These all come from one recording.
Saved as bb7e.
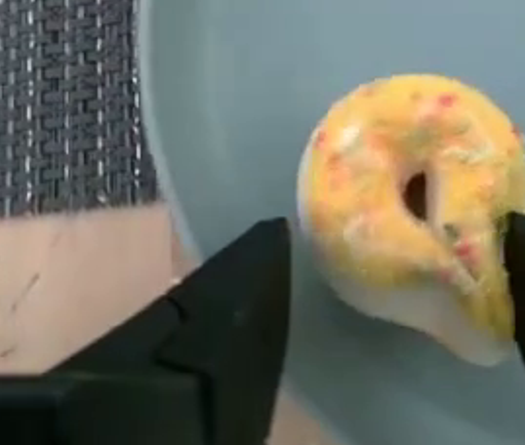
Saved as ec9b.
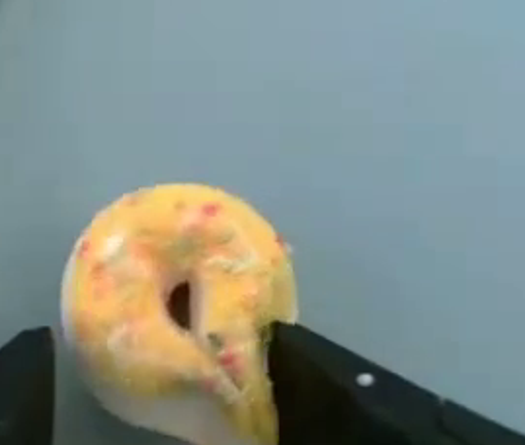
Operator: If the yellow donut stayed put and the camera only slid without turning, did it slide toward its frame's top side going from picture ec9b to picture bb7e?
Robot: No
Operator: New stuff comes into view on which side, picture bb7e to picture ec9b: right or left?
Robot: Right
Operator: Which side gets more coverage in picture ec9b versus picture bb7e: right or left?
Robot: Right
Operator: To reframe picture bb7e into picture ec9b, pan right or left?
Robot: Right
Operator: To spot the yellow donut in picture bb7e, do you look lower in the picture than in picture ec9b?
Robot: No
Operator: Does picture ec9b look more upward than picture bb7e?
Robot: Yes
